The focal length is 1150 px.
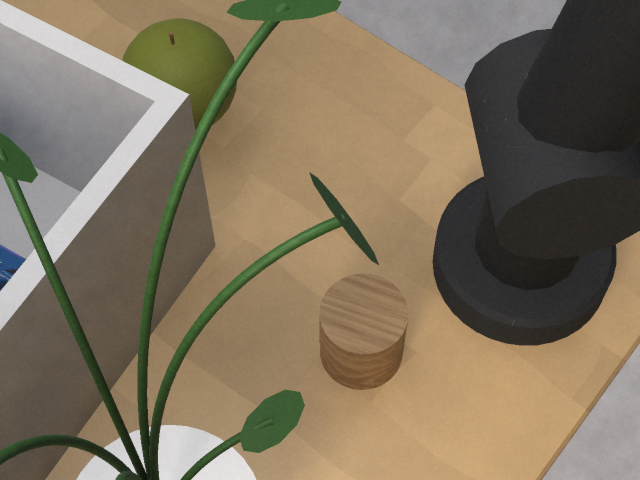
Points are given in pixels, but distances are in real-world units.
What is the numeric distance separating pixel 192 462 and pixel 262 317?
16.0 cm

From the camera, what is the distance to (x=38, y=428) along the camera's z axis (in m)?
0.644

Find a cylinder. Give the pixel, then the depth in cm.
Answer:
(362, 331), 67.2 cm

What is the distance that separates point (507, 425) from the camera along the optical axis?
0.703 m

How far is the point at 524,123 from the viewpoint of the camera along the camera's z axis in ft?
1.939

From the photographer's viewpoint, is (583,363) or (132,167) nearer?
(132,167)

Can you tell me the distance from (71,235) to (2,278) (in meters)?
0.088

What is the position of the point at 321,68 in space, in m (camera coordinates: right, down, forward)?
(0.001, -0.125, 0.836)

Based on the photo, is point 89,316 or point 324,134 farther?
point 324,134

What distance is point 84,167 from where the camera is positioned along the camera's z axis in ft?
2.438

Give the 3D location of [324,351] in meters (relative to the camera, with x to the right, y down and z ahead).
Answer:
(0.003, 0.068, 0.698)

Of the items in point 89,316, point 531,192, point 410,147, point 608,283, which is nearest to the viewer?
point 531,192

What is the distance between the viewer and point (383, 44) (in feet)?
2.776

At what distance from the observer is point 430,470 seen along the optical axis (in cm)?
69.0

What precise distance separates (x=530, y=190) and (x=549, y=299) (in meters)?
0.146

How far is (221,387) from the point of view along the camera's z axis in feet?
2.349

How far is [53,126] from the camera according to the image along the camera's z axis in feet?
2.351

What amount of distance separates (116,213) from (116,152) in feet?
0.106
